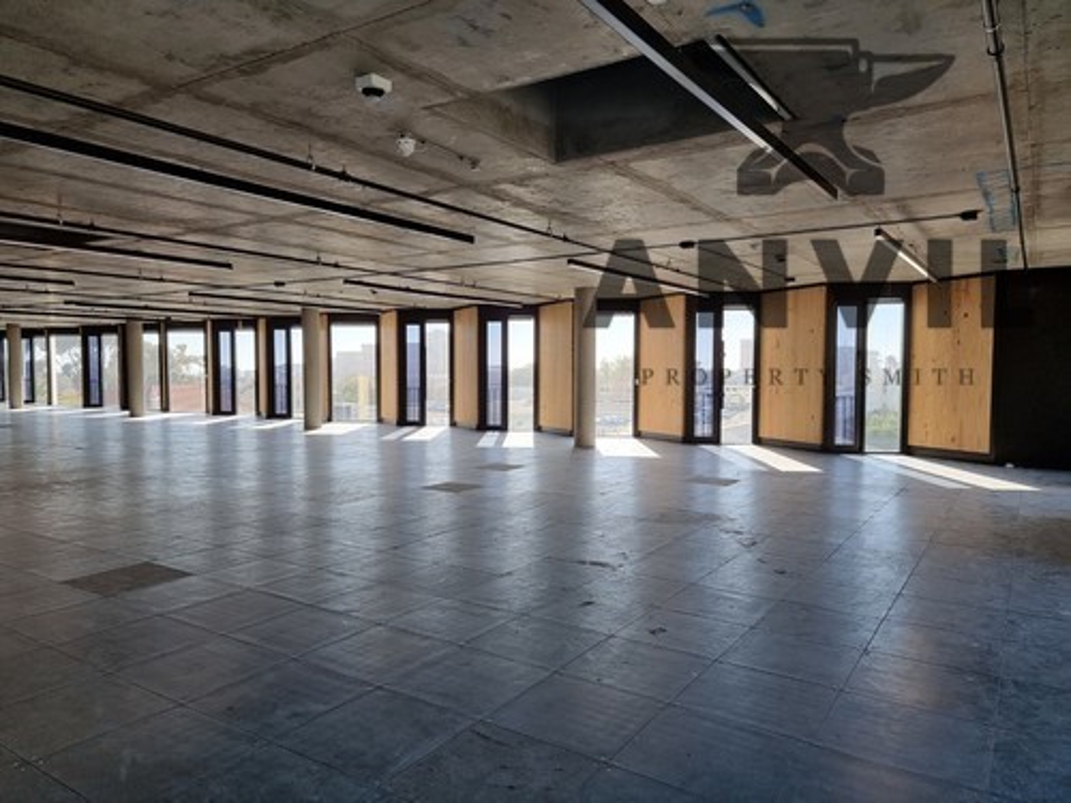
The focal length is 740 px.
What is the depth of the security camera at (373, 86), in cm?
388.2
